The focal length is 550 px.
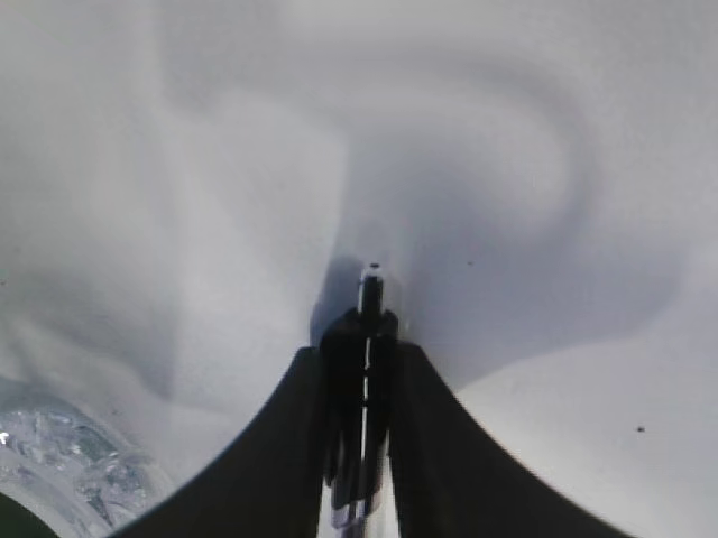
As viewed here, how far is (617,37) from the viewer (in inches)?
3.46

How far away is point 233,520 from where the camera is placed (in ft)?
0.202

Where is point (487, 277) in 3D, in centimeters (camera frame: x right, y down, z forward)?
(2.5, 0.6, 10.8)

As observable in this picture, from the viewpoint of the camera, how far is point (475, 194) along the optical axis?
0.102 metres

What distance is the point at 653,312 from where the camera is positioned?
10.3 cm

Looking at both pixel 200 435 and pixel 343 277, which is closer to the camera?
pixel 343 277

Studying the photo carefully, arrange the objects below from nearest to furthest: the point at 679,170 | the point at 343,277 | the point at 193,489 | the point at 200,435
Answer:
1. the point at 193,489
2. the point at 679,170
3. the point at 343,277
4. the point at 200,435

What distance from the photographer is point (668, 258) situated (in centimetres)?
9.9

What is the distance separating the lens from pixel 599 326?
0.107 m

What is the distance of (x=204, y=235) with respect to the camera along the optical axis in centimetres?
11.9

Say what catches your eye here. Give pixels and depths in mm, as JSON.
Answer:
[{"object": "pen", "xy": [368, 336], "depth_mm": 112}]

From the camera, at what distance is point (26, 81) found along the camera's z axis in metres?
0.115

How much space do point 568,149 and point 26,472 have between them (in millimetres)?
137

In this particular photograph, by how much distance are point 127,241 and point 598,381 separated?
105mm

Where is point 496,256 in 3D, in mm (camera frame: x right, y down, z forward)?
(26, 2, 106)

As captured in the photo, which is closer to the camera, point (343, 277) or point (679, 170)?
point (679, 170)

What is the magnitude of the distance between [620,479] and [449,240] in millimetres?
65

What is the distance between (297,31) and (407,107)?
2.4cm
